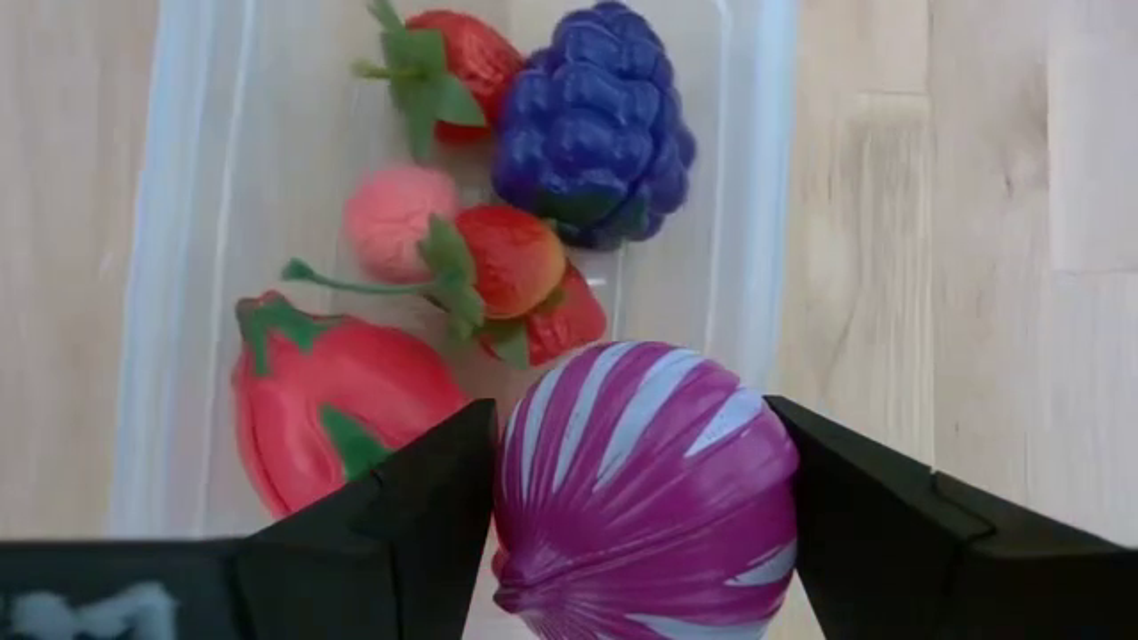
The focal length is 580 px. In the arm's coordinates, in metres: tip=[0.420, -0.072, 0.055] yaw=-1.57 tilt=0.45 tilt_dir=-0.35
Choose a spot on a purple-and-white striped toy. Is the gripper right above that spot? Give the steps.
Purple-and-white striped toy: pixel (649, 456)
Where the gripper would land: (627, 423)
Offset right in the image ≈ -0.005 m, ignoring height (the point only appears right of the landing spot because of the viewpoint)
Offset up in the image ≈ -0.001 m
Image right, in the arm's axes = (cos(yaw), sin(yaw)) = (cos(-1.57), sin(-1.57)) = (0.001, -1.000)
Image up, in the arm's axes = (-sin(yaw), cos(yaw)) = (1.000, 0.001)
Move = offset right * image right + offset up * image up = -0.005 * (0.001, -1.000) + (-0.001) * (1.000, 0.001) = (-0.001, 0.005) m
Target = tip + move = (0.420, -0.072) + (-0.001, 0.005) = (0.419, -0.067) m
Length of the move = sqrt((-0.001)^2 + 0.005^2) = 0.005 m
Lined up (within 0.02 m)? 0.005 < 0.02, so yes
